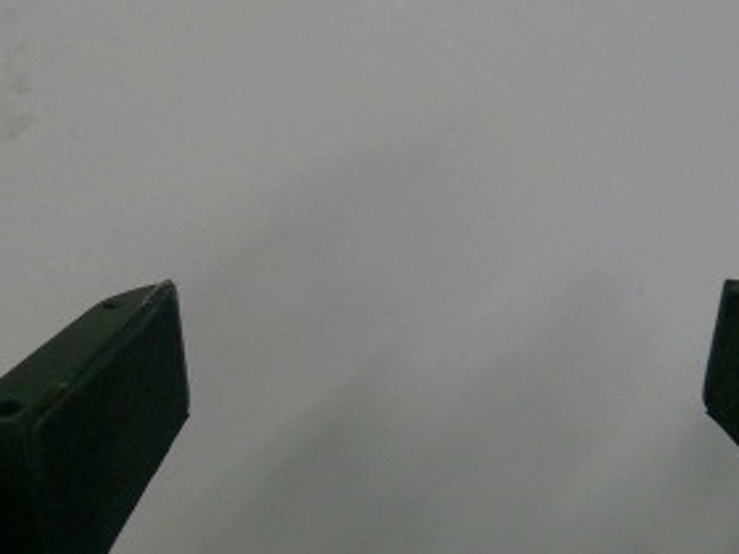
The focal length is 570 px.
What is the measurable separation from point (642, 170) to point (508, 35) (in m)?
0.067

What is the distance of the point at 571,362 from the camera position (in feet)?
0.426

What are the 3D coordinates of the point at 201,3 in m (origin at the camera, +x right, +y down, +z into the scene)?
(-0.065, -0.106, 0.221)

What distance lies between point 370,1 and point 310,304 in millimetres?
121

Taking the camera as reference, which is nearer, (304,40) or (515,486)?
(515,486)

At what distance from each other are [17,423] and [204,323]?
94 mm

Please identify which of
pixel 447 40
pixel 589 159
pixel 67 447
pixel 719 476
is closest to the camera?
pixel 67 447

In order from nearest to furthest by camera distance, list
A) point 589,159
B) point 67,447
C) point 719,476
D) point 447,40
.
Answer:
1. point 67,447
2. point 719,476
3. point 589,159
4. point 447,40

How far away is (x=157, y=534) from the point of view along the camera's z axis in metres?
0.128

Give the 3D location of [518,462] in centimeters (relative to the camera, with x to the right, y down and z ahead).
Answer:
(3.2, 4.0, 12.2)

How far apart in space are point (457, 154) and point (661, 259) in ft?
0.202

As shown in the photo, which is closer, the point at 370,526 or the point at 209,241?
the point at 370,526

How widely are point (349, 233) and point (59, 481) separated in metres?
0.105

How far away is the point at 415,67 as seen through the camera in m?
0.185

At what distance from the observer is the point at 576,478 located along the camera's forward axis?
0.118m

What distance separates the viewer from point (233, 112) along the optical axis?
0.619 feet

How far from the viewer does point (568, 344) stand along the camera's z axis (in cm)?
13.2

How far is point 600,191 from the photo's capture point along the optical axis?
15.1 cm

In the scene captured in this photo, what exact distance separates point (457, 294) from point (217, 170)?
0.085m

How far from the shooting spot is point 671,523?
4.38 inches

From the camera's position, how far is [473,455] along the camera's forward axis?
0.407 feet

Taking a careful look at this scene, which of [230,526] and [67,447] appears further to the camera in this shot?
[230,526]

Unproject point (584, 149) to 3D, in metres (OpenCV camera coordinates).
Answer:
(0.060, -0.036, 0.158)
